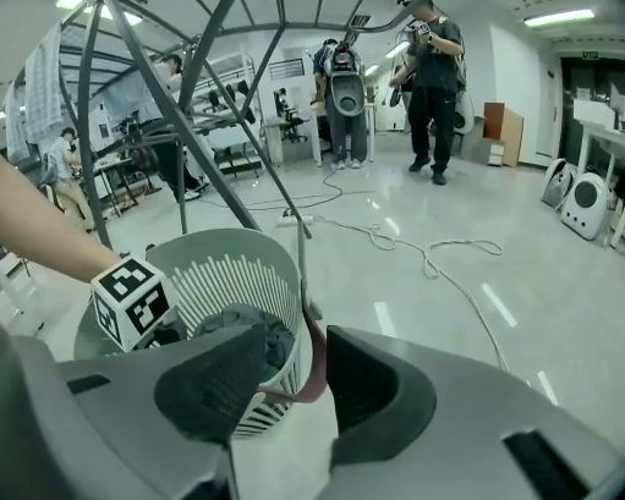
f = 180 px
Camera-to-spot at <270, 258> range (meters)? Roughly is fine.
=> 0.3 m
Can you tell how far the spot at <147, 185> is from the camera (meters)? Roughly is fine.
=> 3.2 m
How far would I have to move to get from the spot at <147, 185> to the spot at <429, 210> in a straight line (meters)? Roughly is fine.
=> 5.2 m
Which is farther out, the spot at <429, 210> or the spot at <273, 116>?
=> the spot at <273, 116>
